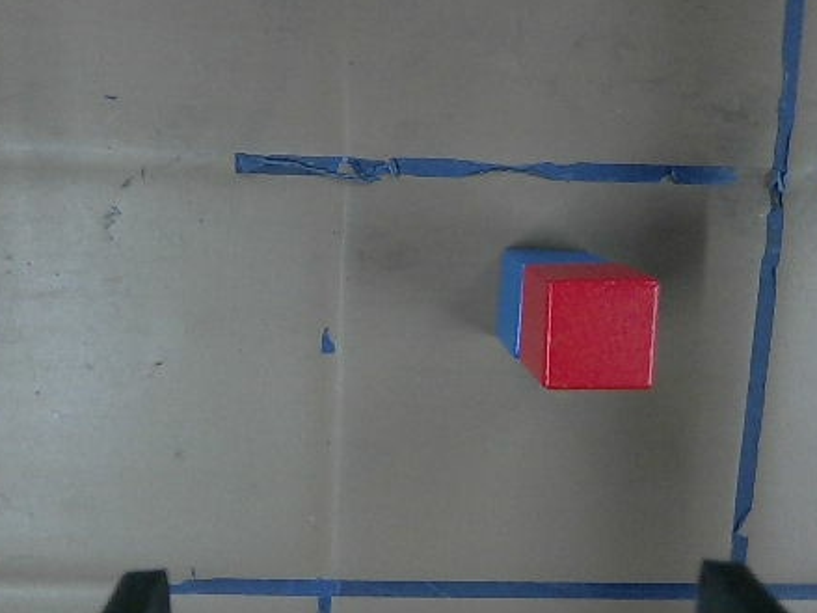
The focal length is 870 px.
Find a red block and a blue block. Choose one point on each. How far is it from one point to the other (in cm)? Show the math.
Red block: pixel (590, 315), depth ~ 37.1 cm
Blue block: pixel (516, 259), depth ~ 43.5 cm
Difference across the image ~ 3.2 cm
Depth difference = 43.5 - 37.1 = 6.4 cm
Straight-line distance = sqrt(difference across the image**2 + depth difference**2) = sqrt(3.2**2 + 6.4**2) = 7.2 cm
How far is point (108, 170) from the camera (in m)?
0.451
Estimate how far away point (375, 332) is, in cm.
46.9
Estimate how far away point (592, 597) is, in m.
0.498
